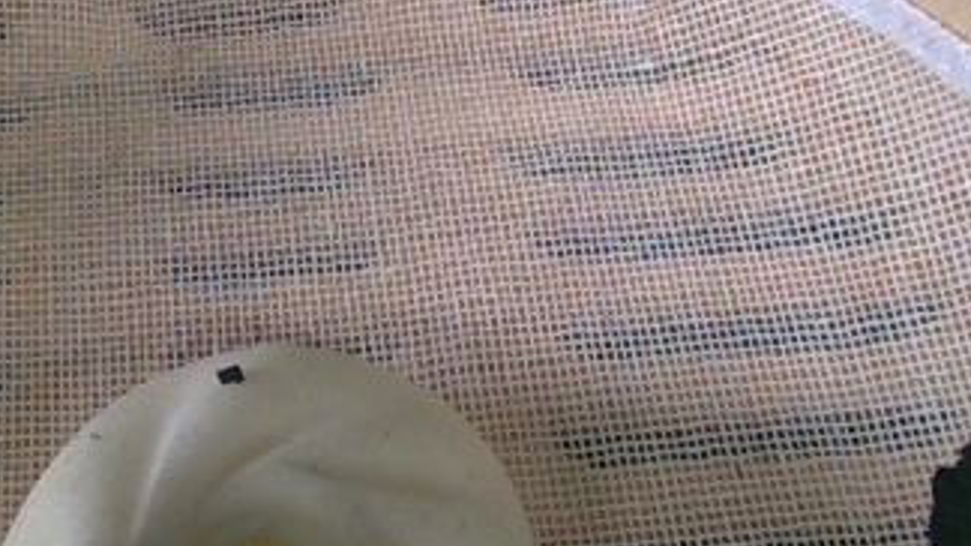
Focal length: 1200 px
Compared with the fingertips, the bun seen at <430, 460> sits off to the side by 0.2 cm to the right.
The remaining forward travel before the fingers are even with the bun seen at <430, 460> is 1.3 cm.
